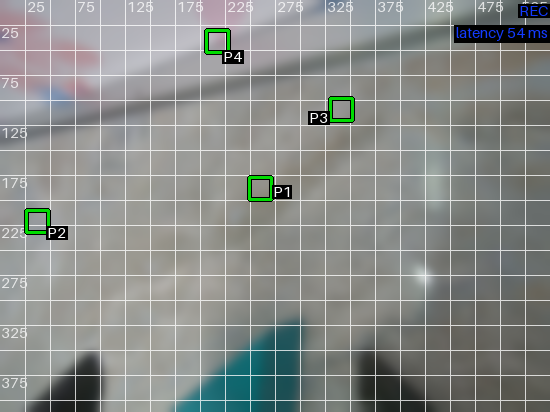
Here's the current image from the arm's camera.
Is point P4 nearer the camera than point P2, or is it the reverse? Point P4.
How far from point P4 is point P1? 9.7 cm.
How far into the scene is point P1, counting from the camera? 13.4 cm.
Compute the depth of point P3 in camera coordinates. 12.1 cm.
